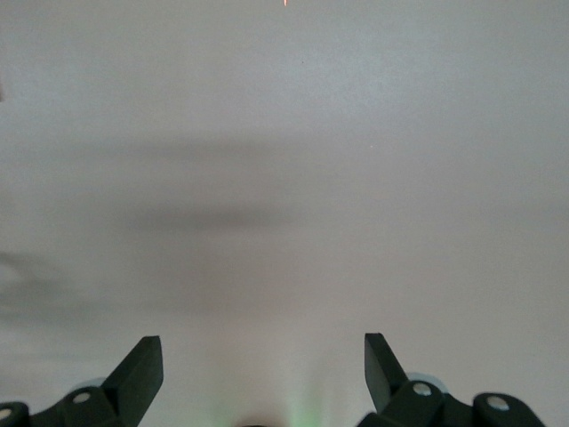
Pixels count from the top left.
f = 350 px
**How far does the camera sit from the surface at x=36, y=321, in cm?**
59.5 cm.

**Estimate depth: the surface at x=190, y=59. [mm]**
473 mm.

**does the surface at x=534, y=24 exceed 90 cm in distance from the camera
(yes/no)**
No.

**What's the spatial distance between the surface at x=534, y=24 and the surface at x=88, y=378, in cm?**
91.2 cm.

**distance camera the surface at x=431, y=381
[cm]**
62.9 cm.

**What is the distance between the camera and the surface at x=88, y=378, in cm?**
63.0 cm.

